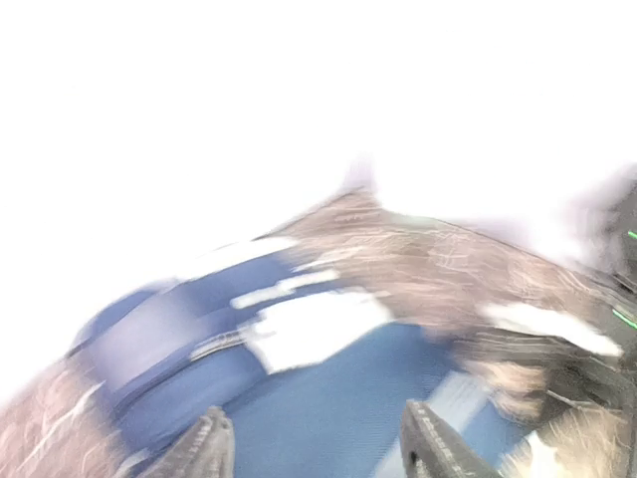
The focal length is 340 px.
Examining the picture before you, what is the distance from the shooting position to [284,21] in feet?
1.841

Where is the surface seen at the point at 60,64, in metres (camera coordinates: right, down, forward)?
(-0.326, -0.230, 0.321)

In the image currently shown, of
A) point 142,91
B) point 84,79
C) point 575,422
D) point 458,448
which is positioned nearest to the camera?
point 458,448

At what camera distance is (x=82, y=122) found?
1.234 ft

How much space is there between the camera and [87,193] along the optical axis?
0.416 m

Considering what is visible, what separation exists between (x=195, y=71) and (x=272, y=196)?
0.991 feet

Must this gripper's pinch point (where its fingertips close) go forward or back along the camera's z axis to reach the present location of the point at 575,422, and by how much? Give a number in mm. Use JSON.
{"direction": "forward", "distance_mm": 99}

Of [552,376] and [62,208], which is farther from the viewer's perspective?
[62,208]

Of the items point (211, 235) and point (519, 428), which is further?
point (211, 235)

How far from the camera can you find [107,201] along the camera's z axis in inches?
17.53

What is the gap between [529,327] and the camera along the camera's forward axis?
0.187 meters

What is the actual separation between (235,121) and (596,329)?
1.920ft

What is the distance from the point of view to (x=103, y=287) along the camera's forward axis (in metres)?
0.476

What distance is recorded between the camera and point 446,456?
0.194 feet

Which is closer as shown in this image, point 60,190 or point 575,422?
point 575,422

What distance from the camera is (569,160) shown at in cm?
54.5

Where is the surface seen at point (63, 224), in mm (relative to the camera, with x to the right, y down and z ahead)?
(-351, -22, 399)

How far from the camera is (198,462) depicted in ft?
0.199

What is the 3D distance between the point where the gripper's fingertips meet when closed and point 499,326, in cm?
16.5

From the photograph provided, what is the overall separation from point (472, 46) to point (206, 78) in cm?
54.0

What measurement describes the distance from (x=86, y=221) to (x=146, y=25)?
0.301 metres

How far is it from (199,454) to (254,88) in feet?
1.993

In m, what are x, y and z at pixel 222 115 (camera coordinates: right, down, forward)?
(-0.150, -0.215, 0.547)

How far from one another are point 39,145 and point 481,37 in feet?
2.641

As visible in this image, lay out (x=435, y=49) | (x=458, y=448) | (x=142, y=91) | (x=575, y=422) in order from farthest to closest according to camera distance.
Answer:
(x=435, y=49) > (x=142, y=91) > (x=575, y=422) > (x=458, y=448)

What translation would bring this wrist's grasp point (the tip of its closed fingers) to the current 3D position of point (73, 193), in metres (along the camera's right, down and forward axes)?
(-0.336, -0.120, 0.307)

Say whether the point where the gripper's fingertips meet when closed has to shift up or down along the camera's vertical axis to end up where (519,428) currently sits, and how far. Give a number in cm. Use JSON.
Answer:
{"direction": "down", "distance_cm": 10.3}
